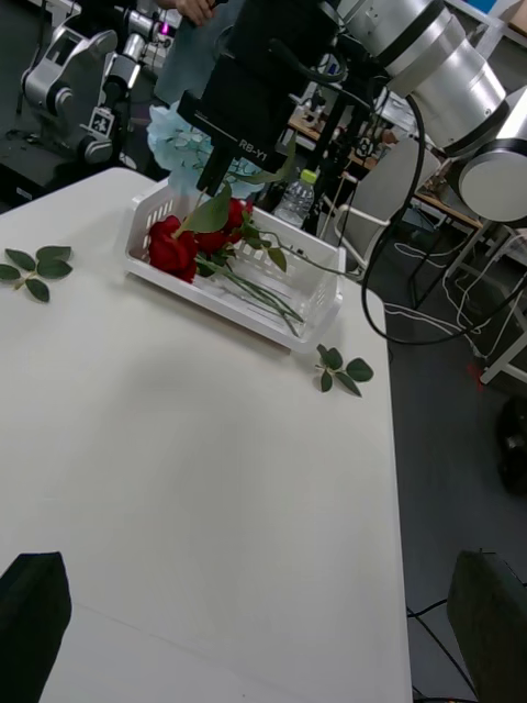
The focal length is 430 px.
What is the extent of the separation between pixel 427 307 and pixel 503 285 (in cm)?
89.9

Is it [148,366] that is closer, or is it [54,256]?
[148,366]

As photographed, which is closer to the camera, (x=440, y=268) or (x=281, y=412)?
(x=281, y=412)

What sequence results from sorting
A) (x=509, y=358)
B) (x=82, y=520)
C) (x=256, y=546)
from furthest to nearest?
(x=509, y=358) → (x=256, y=546) → (x=82, y=520)

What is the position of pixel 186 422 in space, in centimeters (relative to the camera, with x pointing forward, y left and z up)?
(53.8, 9.4, -8.8)

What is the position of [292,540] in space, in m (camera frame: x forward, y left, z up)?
(0.475, -0.035, -0.210)

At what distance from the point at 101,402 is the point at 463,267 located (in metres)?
3.847

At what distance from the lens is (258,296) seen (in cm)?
81.3

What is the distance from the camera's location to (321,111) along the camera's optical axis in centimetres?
276.2

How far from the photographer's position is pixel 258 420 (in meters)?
0.592

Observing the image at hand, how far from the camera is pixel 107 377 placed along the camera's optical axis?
1.769 ft

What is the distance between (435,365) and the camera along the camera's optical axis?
2.583 m

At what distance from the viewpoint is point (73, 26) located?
1.783 m

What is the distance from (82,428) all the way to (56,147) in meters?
2.215

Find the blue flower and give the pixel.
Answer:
(177, 133)

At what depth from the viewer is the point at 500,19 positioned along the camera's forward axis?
400.6cm

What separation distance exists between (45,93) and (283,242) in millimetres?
1499

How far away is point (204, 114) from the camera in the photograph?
414mm
